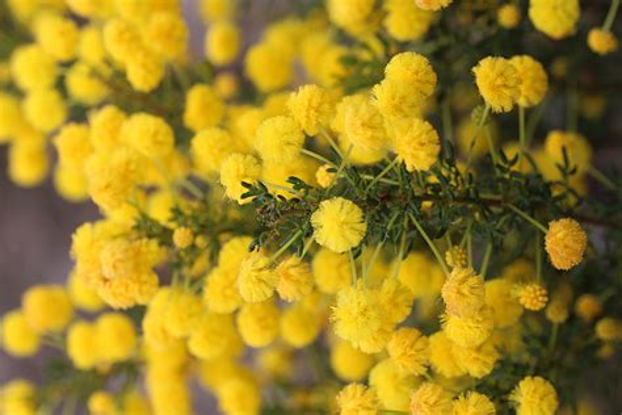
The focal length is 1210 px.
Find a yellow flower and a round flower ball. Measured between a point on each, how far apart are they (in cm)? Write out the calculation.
Yellow flower: pixel (497, 83), depth ≈ 22.1 cm
Round flower ball: pixel (339, 225), depth ≈ 21.2 cm
Offset across the image ≈ 3.9 cm
Depth offset = 22.1 - 21.2 = 0.9 cm
Total distance = √(offset across the image² + depth offset²) = √(3.9² + 0.9²) = 4.0 cm
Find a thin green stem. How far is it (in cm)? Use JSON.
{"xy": [429, 244], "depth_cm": 22.3}
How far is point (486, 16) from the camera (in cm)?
26.9
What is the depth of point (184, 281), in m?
0.262
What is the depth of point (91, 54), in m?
0.292
